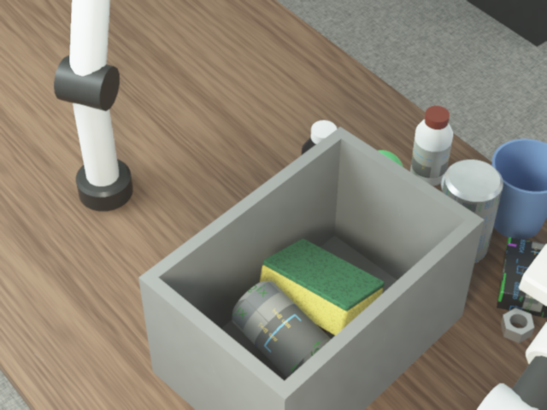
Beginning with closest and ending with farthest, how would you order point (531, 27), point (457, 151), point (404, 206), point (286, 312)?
1. point (286, 312)
2. point (404, 206)
3. point (457, 151)
4. point (531, 27)

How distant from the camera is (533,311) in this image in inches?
47.92

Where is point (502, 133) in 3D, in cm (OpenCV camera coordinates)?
(56.7, -17.6, 260.7)

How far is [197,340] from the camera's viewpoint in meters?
1.024

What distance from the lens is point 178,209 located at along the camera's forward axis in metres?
1.332

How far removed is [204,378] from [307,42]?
2.131 feet

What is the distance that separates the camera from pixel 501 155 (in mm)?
1275

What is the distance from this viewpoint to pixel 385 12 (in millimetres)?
2928

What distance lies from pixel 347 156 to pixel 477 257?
0.699 ft

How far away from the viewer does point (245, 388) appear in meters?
1.004

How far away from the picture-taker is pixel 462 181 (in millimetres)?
1198

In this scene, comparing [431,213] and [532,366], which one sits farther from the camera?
[431,213]

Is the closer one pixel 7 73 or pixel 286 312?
pixel 286 312

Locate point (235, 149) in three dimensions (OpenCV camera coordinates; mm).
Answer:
(-51, -73, 1404)

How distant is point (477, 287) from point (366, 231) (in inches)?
5.85

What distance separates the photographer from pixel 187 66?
4.977 ft

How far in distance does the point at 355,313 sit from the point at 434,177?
1.007 feet
